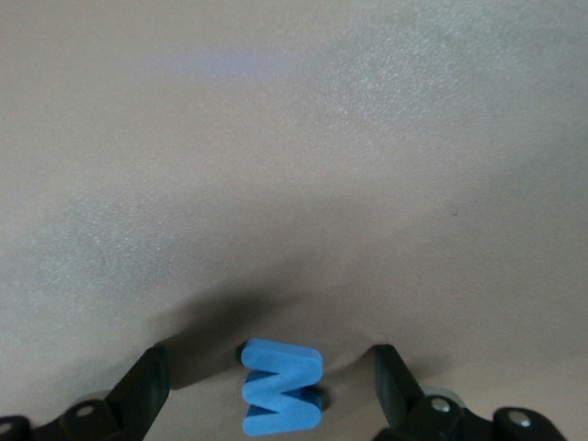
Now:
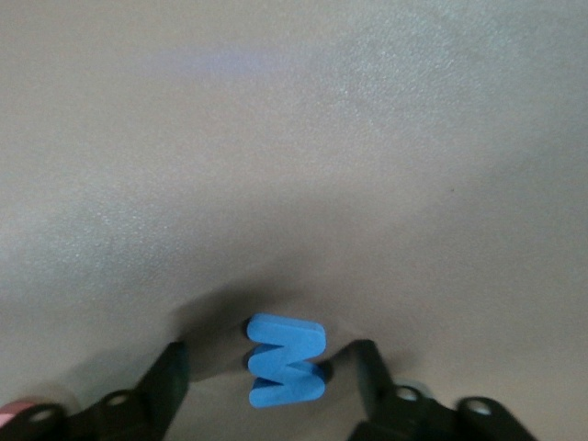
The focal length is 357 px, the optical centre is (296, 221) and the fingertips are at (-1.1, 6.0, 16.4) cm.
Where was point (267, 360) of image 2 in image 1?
[261, 388]
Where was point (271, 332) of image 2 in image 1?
[265, 358]
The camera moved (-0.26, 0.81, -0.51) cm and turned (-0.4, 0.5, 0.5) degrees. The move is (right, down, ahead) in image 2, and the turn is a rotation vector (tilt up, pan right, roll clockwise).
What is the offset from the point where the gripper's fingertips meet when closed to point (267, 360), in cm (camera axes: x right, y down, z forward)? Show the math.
In image 1: (261, 388)
Lens distortion: small
Without the rotation = (261, 388) rotated by (0.4, -0.5, -0.5) degrees = (259, 385)
Disparity in y = 385 - 360 = 25 px
Pixels from centre = 385 - 221 = 164 px
Depth = (focal length * move down - pixels from centre * move ahead) / disparity = (357 * 0.81 - 164 * (-0.51)) / 25 = (289.17 - (-83.64)) / 25 = 372.81 / 25 = 14.9 cm
Right of the camera = (x - centre x) * depth / focal length = (267 - 296) * 14.9 / 357 = -1.2 cm
Down from the camera = (y - centre y) * depth / focal length = (360 - 221) * 14.9 / 357 = 5.8 cm
From the fingertips = (right, down, depth) - fingertips = (-1.2, 5.8, 14.9) - (-1.1, 6.0, 16.4) = (-0.1, -0.2, -1.5) cm
Between the fingers? yes
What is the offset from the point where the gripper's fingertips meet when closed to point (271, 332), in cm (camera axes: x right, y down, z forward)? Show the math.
In image 1: (265, 358)
Lens distortion: small
Without the rotation = (265, 358) rotated by (0.4, -0.5, -0.5) degrees = (263, 356)
Disparity in y = 356 - 332 = 24 px
Pixels from centre = 356 - 221 = 135 px
Depth = (focal length * move down - pixels from centre * move ahead) / disparity = (357 * 0.81 - 135 * (-0.51)) / 24 = (289.17 - (-68.85)) / 24 = 358.02 / 24 = 14.9 cm
Right of the camera = (x - centre x) * depth / focal length = (271 - 296) * 14.9 / 357 = -1.0 cm
Down from the camera = (y - centre y) * depth / focal length = (332 - 221) * 14.9 / 357 = 4.6 cm
From the fingertips = (right, down, depth) - fingertips = (-1.0, 4.6, 14.9) - (-1.1, 6.0, 16.4) = (0.1, -1.4, -1.5) cm
Between the fingers? maybe
